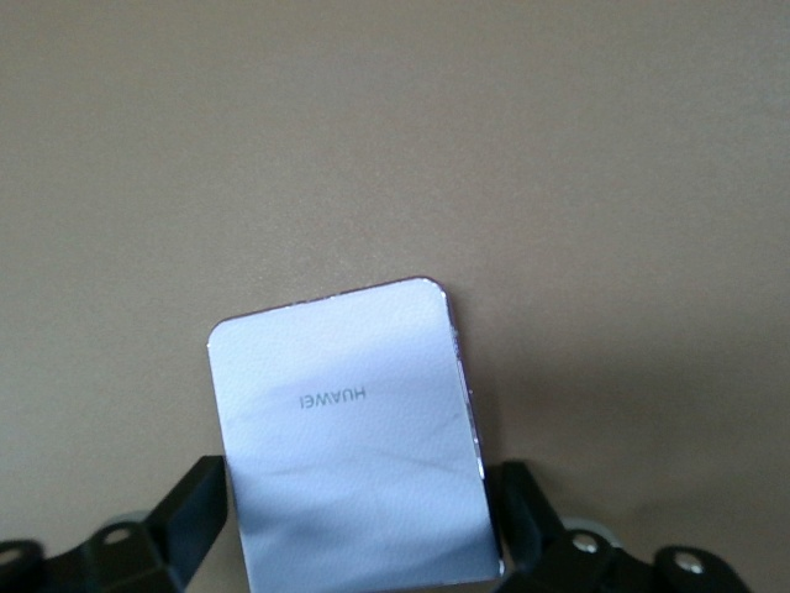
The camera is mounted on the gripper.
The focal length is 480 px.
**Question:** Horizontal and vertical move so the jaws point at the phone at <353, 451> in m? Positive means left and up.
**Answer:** 0.002, 0.019

